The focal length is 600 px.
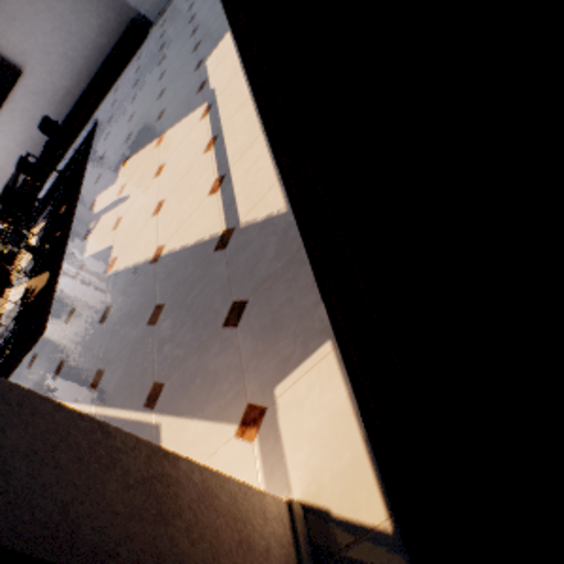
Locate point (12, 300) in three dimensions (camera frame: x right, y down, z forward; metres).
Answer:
(-4.09, 0.29, 8.77)

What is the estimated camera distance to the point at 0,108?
12031 millimetres

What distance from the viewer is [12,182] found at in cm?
1014

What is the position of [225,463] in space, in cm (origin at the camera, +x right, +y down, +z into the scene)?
(-26, 79, 262)

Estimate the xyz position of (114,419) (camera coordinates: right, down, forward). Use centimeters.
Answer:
(-108, 88, 376)

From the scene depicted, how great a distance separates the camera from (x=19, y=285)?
8.91 metres

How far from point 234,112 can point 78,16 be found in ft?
27.0

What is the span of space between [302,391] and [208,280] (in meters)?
1.43

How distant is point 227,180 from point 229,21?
3198 mm

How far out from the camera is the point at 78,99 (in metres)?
12.3

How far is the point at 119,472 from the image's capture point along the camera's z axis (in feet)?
5.48

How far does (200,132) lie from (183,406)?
302 centimetres

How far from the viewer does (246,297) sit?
322 centimetres

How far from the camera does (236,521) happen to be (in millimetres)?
1871

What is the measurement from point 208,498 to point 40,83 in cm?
1212

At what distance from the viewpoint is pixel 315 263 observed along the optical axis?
9.34 feet

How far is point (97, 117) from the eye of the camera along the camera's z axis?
1138cm
